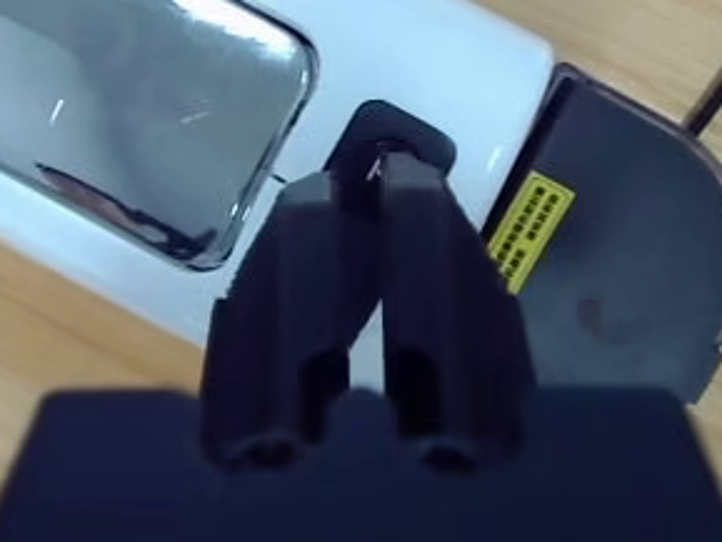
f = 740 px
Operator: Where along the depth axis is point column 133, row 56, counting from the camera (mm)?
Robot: 136
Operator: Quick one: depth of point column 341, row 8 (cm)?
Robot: 14.1
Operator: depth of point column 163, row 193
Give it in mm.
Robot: 141
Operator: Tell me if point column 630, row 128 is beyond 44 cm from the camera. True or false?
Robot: False
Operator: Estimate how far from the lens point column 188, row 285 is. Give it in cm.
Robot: 14.8
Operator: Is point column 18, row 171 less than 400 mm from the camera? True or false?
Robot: True
